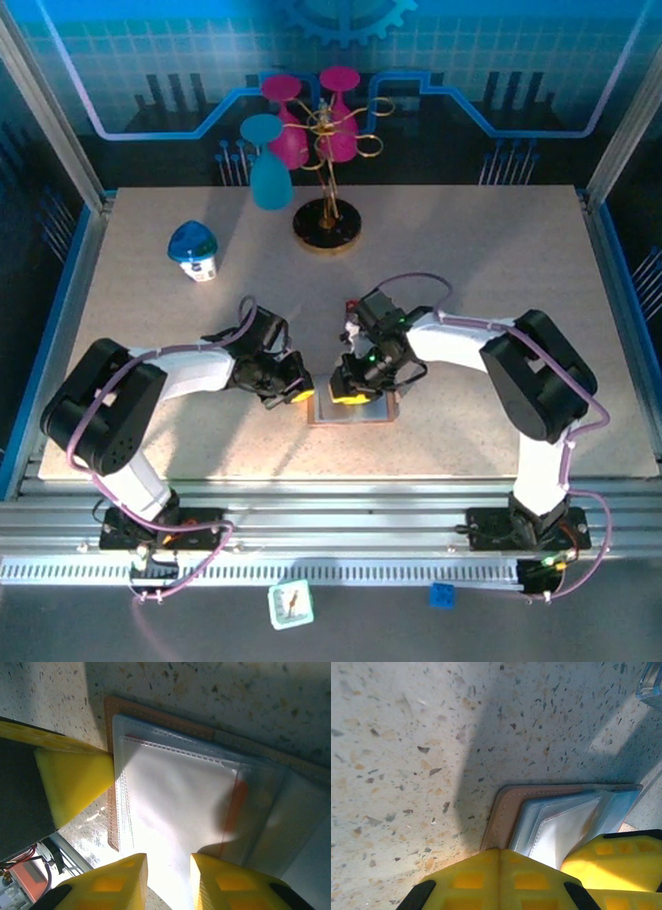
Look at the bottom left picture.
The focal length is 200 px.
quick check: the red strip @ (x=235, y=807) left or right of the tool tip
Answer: right
